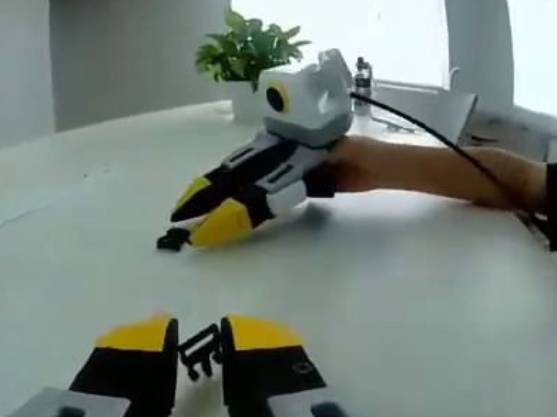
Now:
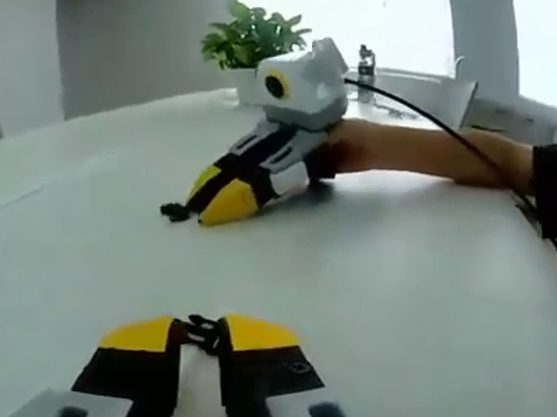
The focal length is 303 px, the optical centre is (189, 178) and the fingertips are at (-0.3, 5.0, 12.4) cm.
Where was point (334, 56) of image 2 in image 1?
[340, 68]
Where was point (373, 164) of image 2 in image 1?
[376, 183]
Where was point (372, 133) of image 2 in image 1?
[375, 151]
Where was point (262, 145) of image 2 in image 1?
[259, 160]
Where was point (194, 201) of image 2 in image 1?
[181, 212]
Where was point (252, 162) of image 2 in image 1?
[248, 180]
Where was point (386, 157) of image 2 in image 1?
[390, 176]
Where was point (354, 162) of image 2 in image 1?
[354, 182]
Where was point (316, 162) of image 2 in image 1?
[316, 181]
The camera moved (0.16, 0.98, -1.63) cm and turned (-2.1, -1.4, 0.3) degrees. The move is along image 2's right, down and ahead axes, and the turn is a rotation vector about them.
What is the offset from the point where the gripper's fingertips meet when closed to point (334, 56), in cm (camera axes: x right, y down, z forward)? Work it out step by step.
In image 1: (340, 68)
Lens distortion: too large to triangulate
Depth: about 22.8 cm
Right of the camera: about 12.7 cm
Down from the camera: about -10.7 cm
Offset = (right, down, depth) - fingertips = (12.7, -10.7, 22.8) - (-0.3, 5.0, 12.4) = (13.0, -15.7, 10.4) cm
Between the fingers? no
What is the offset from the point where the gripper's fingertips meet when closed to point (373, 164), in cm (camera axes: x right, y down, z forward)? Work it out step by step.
In image 1: (376, 183)
Lens distortion: large, but it has little effect on this depth
With the camera's turn undone = (376, 183) rotated by (2.1, 1.4, -0.3) degrees = (386, 171)
Shift in x = 386 - 373 = 13 px
Pixels from centre = 386 - 189 = 197 px
Depth = (focal length * move right - pixels from centre * move ahead) / shift = (303 * 0.16 - 197 * (-1.63)) / 13 = (48.48 - (-321.11)) / 13 = 369.59 / 13 = 28.4 cm
Right of the camera: about 19.9 cm
Down from the camera: about -1.5 cm
Offset = (right, down, depth) - fingertips = (19.9, -1.5, 28.4) - (-0.3, 5.0, 12.4) = (20.2, -6.5, 16.0) cm
Between the fingers? no
